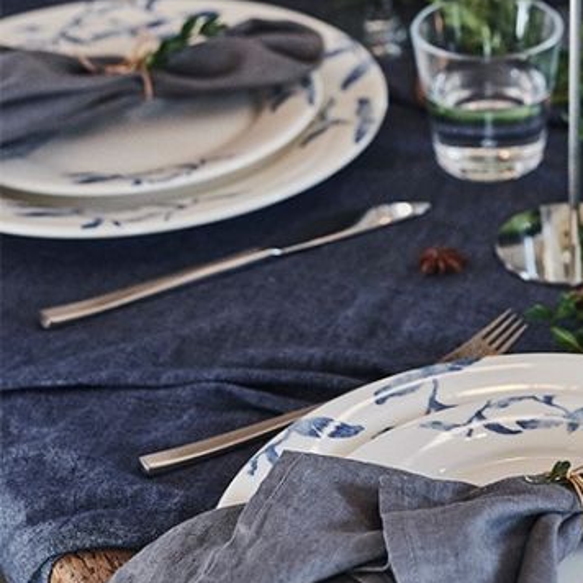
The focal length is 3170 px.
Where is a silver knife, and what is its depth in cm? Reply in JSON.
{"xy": [230, 264], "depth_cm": 156.3}
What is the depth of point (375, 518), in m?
1.292
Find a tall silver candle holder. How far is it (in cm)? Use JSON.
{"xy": [570, 216], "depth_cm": 158.5}
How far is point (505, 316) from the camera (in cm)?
150.8
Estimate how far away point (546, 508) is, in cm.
128.3
